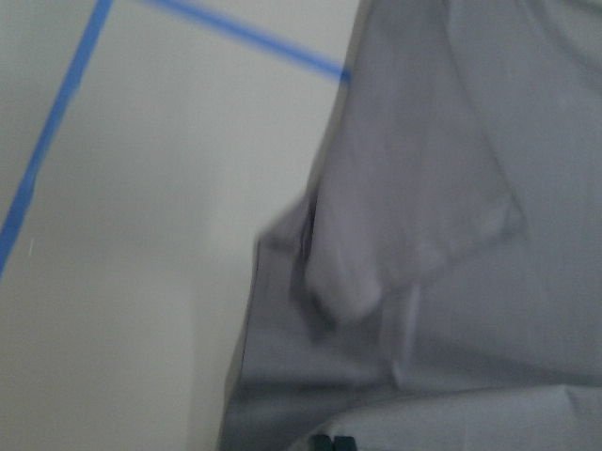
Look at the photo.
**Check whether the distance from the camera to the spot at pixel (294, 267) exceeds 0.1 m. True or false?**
true

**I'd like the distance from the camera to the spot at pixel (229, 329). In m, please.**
0.274 m

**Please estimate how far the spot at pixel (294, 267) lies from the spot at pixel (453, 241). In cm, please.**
11.6 cm

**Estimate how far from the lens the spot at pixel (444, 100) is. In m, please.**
0.321 m

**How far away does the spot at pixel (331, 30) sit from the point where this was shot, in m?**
0.314 m

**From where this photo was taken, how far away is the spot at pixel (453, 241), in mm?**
309 mm

